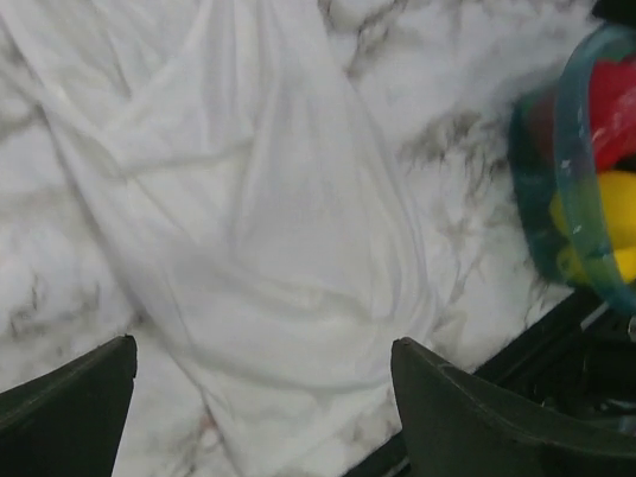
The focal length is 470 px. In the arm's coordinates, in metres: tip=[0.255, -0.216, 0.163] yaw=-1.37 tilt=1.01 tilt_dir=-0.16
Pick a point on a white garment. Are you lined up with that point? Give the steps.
White garment: at (229, 163)
Going straight down, the gripper lands at: (153, 330)
Error right in the picture ≈ 0.047 m
Error up in the picture ≈ 0.108 m
Picture right, in the arm's axes = (cos(yaw), sin(yaw)) = (cos(-1.37), sin(-1.37)) = (0.199, -0.980)
Picture up, in the arm's axes = (-sin(yaw), cos(yaw)) = (0.980, 0.199)
Move = error right × picture right + error up × picture up = 0.047 × (0.199, -0.980) + 0.108 × (0.980, 0.199) = (0.115, -0.025) m
Target = tip + move = (0.255, -0.216) + (0.115, -0.025) = (0.370, -0.241) m
Distance to move = √(0.115² + (-0.025)²) = 0.118 m
Lined up (within 0.02 m)? 0.118 ≥ 0.02, so no
